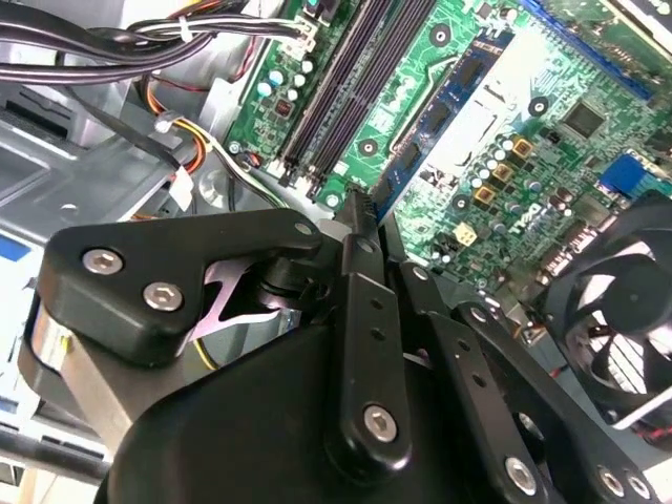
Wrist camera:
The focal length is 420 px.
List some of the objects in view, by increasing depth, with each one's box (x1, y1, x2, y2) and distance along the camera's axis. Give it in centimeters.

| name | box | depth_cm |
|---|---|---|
| black cable bundle | [0, 0, 300, 85] | 18.6 |
| black cable bundle | [65, 86, 182, 171] | 20.2 |
| black cooling fan | [540, 193, 672, 432] | 21.4 |
| green computer motherboard | [226, 0, 672, 299] | 25.4 |

